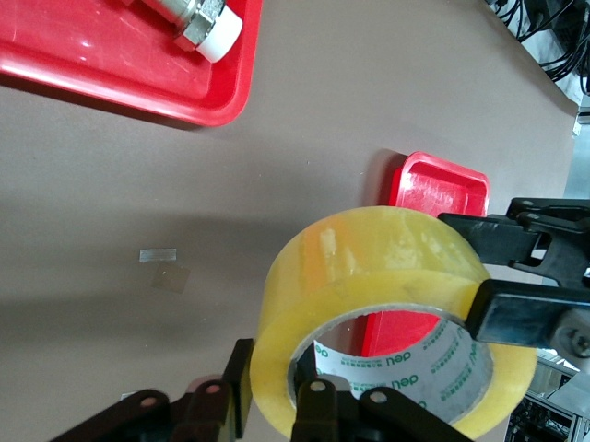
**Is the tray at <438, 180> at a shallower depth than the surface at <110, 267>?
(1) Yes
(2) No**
2

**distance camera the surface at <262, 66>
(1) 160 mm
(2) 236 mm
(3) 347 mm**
3

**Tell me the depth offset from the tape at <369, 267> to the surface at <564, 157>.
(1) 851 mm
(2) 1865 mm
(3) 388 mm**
1

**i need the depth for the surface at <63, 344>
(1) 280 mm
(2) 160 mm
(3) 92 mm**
1

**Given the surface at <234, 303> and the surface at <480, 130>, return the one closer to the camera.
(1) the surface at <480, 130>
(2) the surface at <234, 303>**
2

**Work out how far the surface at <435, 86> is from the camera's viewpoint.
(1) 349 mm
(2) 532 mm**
2

